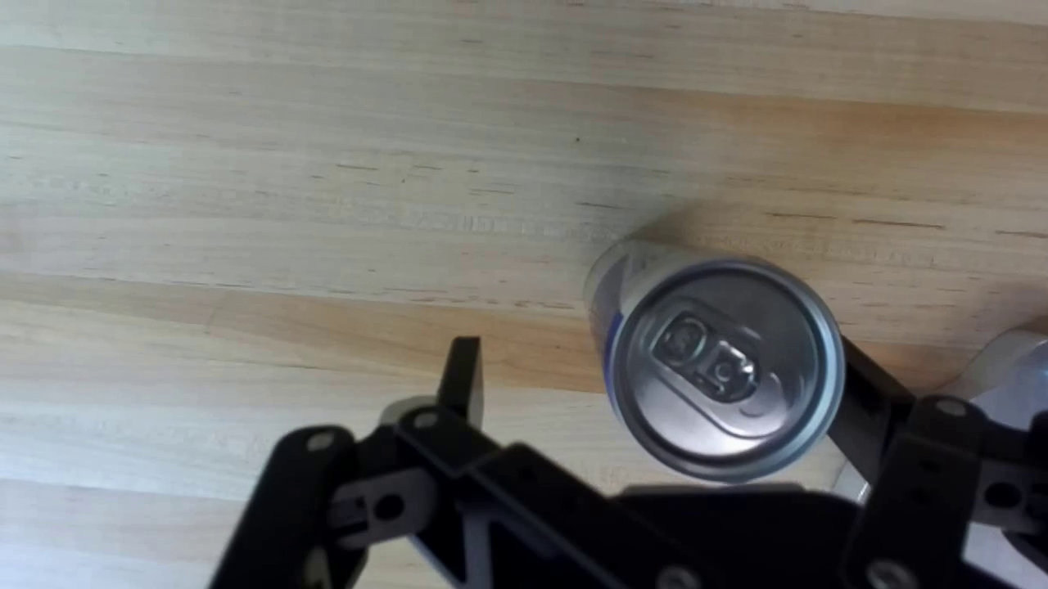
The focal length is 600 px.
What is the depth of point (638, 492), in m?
0.102
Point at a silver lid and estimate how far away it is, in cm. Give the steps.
Pixel: (729, 375)
Endpoints: (646, 447), (814, 294)
Apparent size = sqrt((814 - 646)^2 + (447 - 294)^2) = 227 px
Physical size ≈ 5.5 cm
Depth = focal length * physical size / apparent size = 600 * 5.5 / 227 = 14.5 cm
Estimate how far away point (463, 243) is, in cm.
27.2
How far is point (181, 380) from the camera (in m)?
0.287
